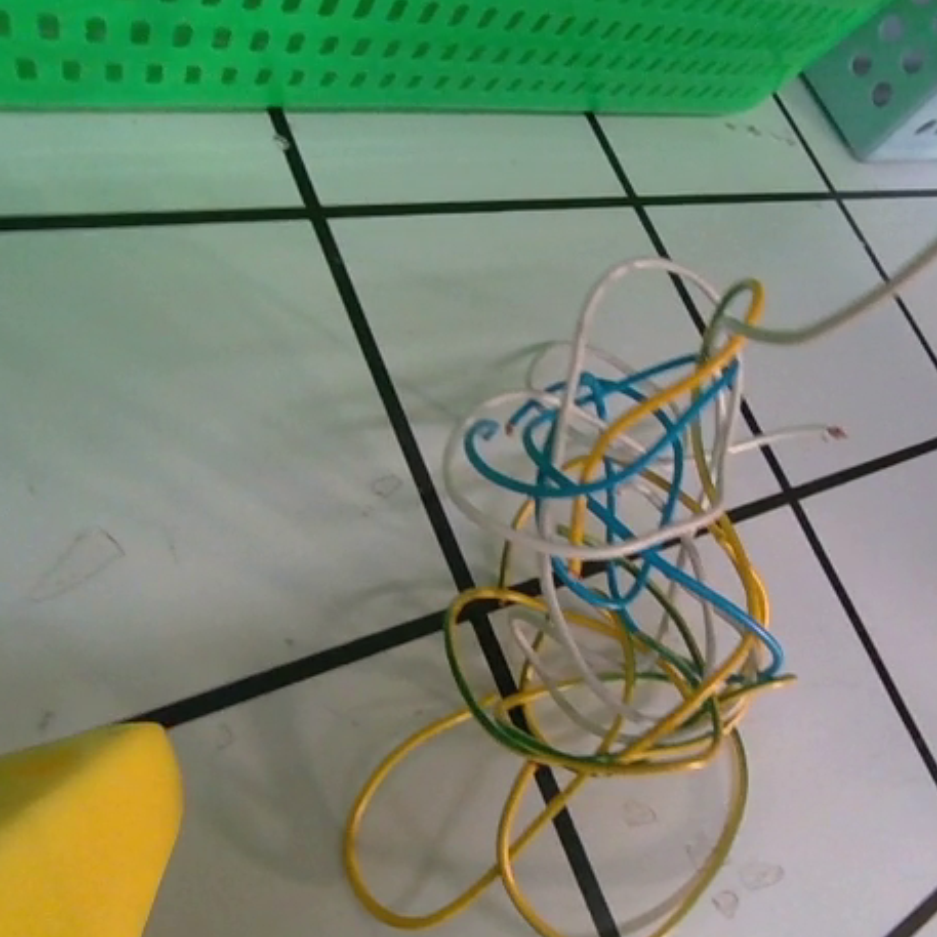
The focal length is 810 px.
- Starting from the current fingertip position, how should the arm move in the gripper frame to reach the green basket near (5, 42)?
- 9.9 cm left, 7.7 cm up and 8.9 cm forward to reach the green basket near (5, 42).
